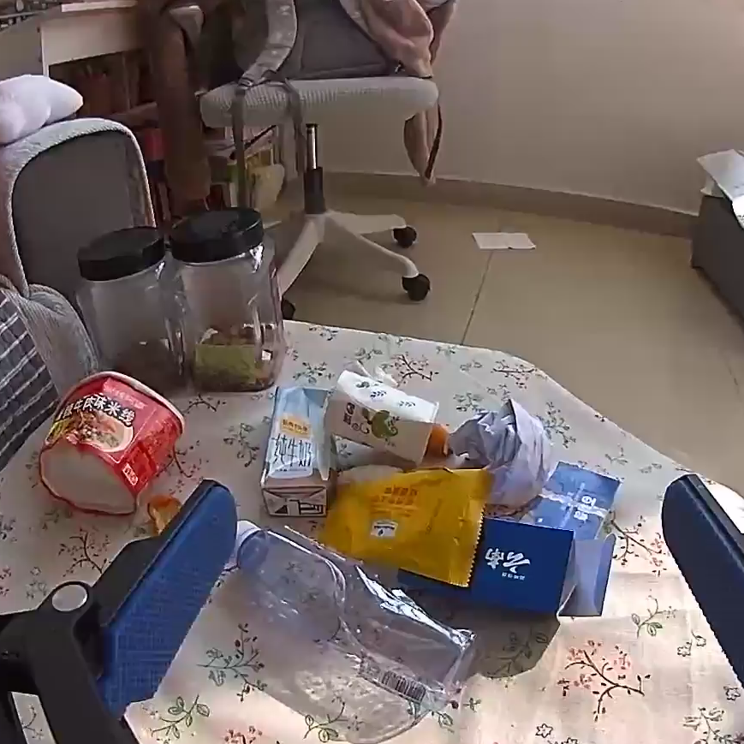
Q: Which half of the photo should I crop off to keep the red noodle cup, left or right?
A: right
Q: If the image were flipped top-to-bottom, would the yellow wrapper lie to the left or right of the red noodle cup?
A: right
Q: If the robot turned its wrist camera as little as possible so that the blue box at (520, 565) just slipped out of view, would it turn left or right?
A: left
